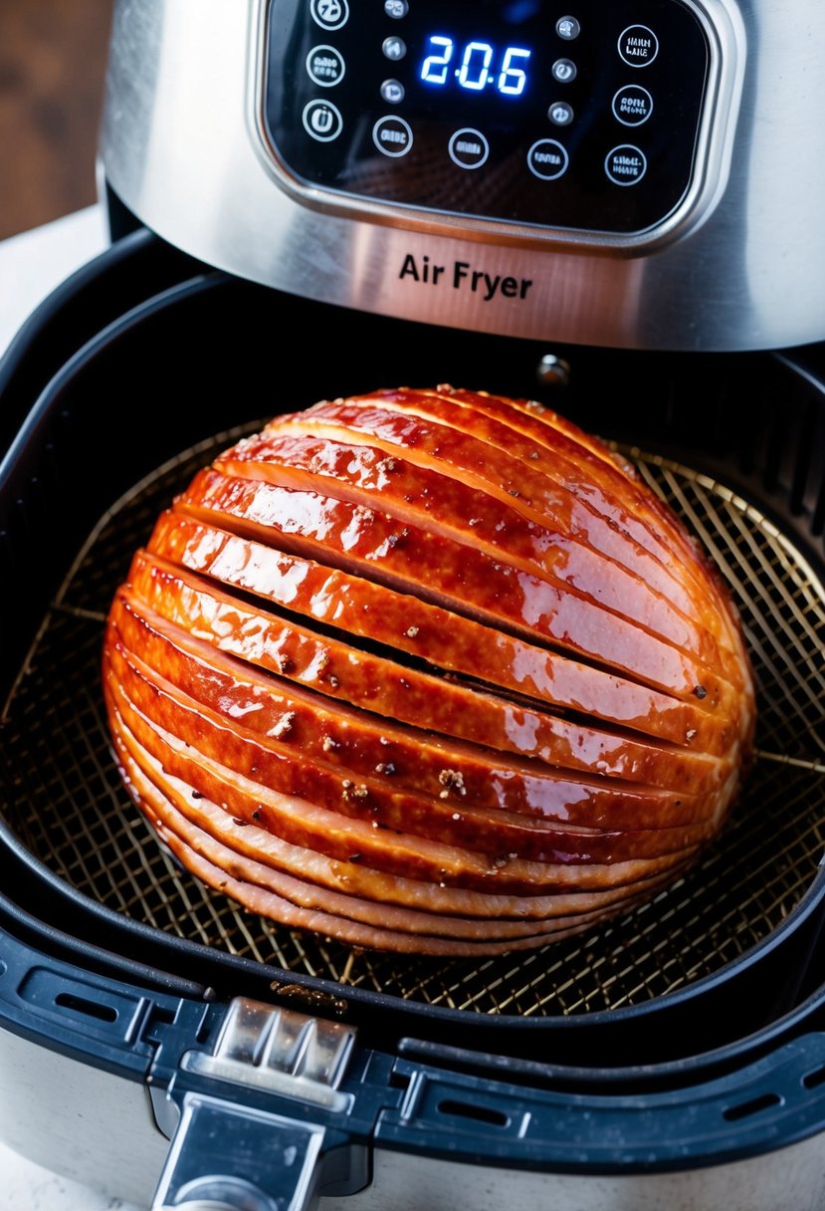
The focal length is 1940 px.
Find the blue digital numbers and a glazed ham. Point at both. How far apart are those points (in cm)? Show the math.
Blue digital numbers: at (476, 66), depth ≈ 63.3 cm
Glazed ham: at (427, 677), depth ≈ 59.3 cm
Gap in the image plane ≈ 19.8 cm
Depth gap = 63.3 - 59.3 = 4.0 cm
Straight-line distance = √(gap in the image plane² + depth gap²) = √(19.8² + 4.0²) = 20.2 cm
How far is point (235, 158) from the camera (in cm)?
67.3
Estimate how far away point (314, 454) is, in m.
0.64
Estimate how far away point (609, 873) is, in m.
0.62
